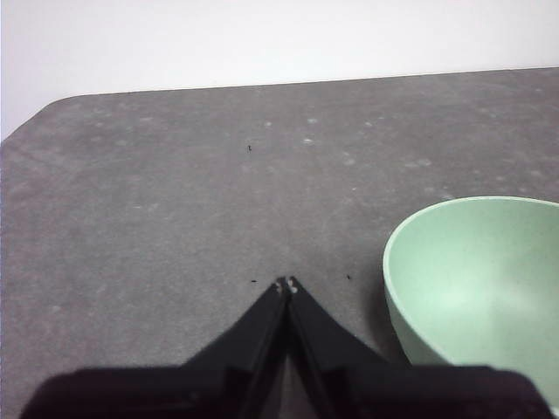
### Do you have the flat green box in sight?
no

### I'm trying to tell which is farther from the camera, pixel (x=162, y=67) or the green bowl. Reply in plain English.
Pixel (x=162, y=67) is farther.

### Looking at this photo, what's the depth of pixel (x=133, y=232)? Reply in plain English.
Estimated at 14.4 inches.

